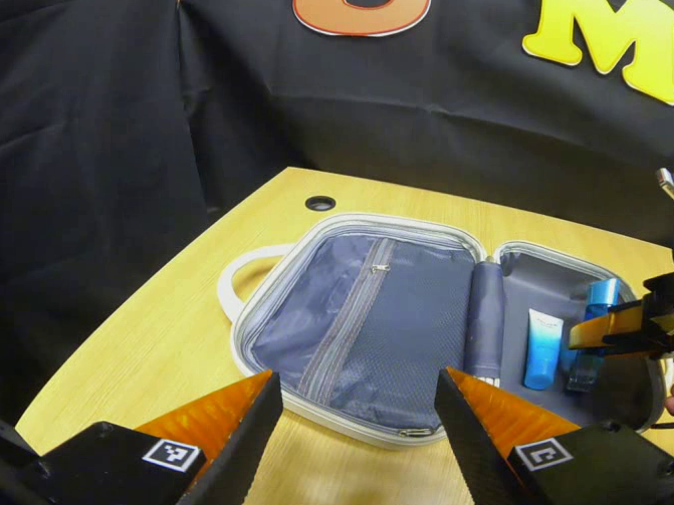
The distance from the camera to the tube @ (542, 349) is 26.5cm.
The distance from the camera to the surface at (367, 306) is 29.4cm.
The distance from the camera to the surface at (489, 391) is 11.3cm.
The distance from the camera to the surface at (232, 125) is 61.0cm.
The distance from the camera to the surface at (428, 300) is 30.2cm.
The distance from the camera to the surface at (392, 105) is 51.2cm.
